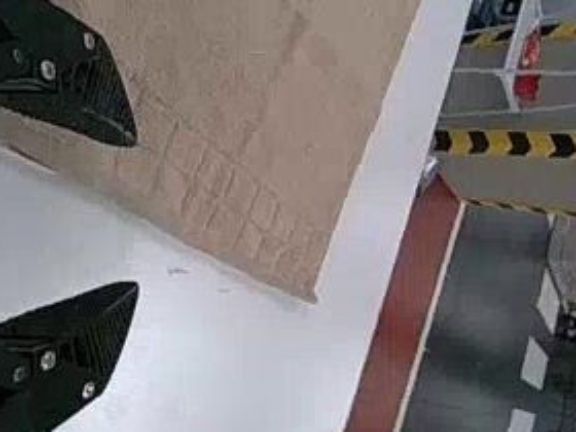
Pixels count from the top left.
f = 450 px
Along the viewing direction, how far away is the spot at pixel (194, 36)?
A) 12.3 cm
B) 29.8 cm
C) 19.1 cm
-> B) 29.8 cm
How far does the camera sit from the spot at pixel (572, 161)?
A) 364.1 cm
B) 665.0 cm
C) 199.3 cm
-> C) 199.3 cm
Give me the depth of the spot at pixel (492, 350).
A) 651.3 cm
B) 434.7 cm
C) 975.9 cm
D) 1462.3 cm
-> B) 434.7 cm
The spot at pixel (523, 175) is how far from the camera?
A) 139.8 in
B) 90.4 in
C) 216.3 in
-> B) 90.4 in
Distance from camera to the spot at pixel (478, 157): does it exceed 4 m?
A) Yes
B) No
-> B) No
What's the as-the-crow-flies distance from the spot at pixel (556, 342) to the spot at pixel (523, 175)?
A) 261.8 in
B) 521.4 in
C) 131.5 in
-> A) 261.8 in
